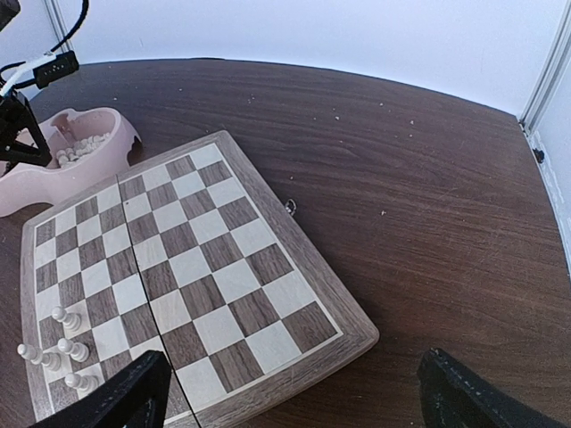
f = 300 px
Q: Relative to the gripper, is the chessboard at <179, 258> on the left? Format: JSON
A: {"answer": true}
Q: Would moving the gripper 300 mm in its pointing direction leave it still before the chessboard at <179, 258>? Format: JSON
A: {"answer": false}
